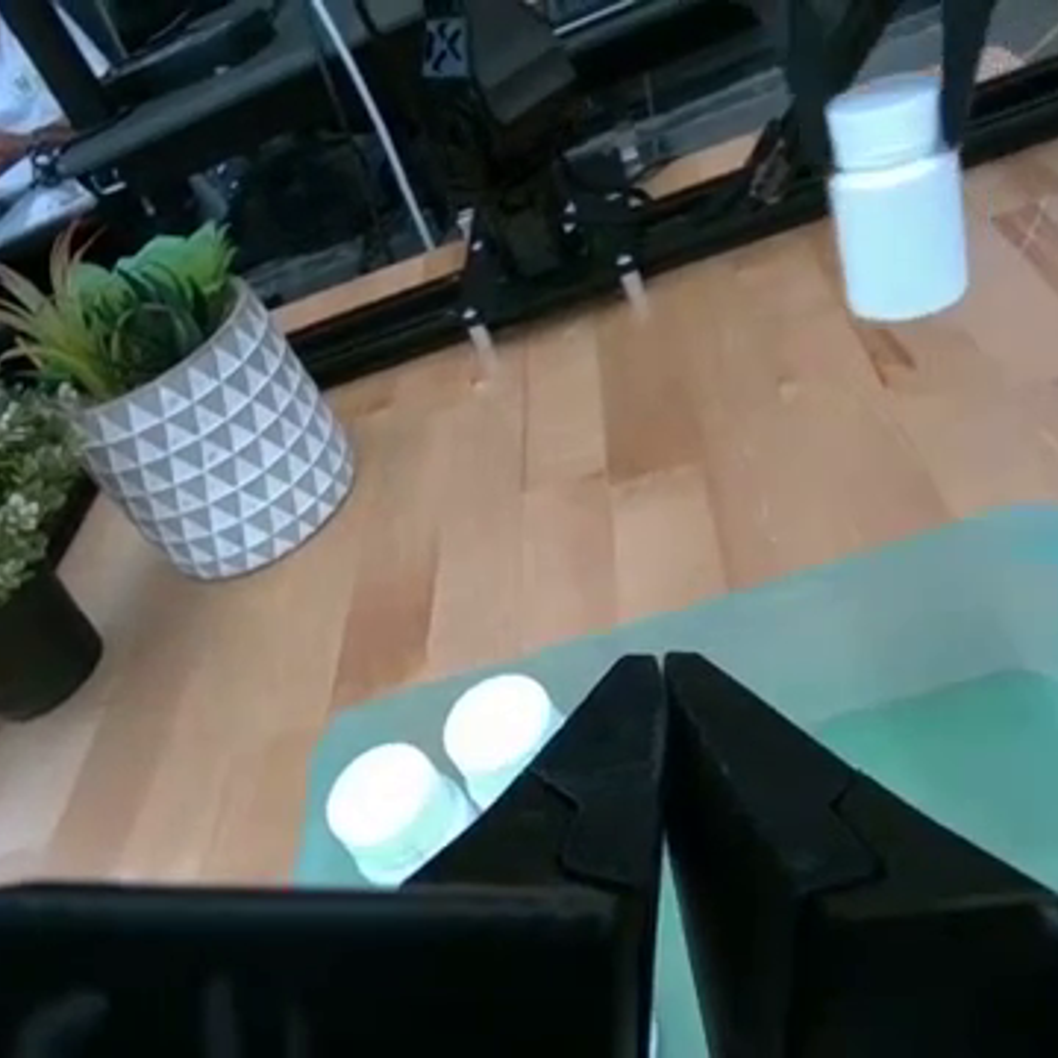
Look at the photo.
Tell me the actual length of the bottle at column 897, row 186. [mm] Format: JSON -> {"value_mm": 78}
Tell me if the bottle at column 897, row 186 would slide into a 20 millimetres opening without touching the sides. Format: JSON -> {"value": false}
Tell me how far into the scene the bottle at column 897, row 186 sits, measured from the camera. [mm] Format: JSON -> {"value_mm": 305}
